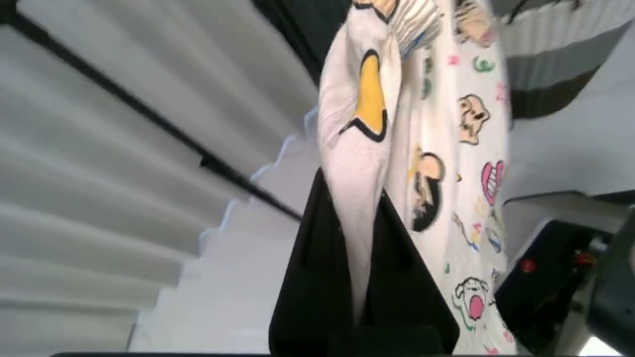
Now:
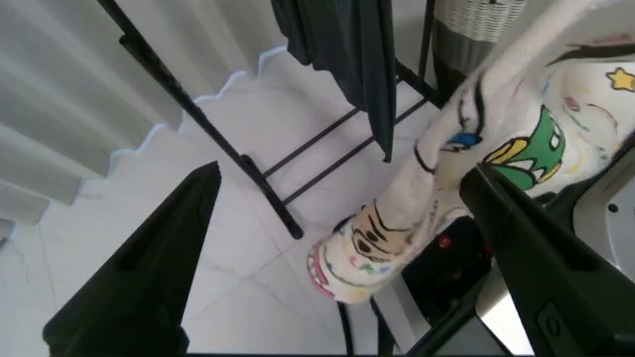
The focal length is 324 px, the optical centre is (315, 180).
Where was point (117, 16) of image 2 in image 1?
[194, 147]
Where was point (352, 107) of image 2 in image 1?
hidden
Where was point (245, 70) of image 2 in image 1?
[294, 134]
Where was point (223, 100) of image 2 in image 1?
[282, 166]
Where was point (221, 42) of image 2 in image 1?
[269, 117]
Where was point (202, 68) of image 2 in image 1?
[259, 144]
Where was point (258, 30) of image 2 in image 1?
[298, 97]
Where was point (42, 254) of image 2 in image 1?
[163, 334]
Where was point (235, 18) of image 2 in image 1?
[276, 94]
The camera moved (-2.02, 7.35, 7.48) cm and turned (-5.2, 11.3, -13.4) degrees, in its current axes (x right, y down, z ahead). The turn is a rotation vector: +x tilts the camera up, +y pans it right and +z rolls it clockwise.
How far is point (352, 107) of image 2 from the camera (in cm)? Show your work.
Match in image 1: hidden, so can't triangulate
Depth ≈ 129.2 cm
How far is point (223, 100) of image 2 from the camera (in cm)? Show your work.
Match in image 1: (282, 166)
Lens distortion: small
Corrected for the turn = (282, 166) rotated by (5.2, -11.3, 13.4) degrees = (223, 120)
Shift in y = 120 - 100 = 20 px
Pixels from centre = 120 - 180 = -60 px
Depth = (focal length * move down - pixels from centre * move ahead) / shift = (324 * 7.35 - (-60) * 7.48) / 20 = (2381.4 - (-448.8)) / 20 = 2830.2 / 20 = 141.5 cm
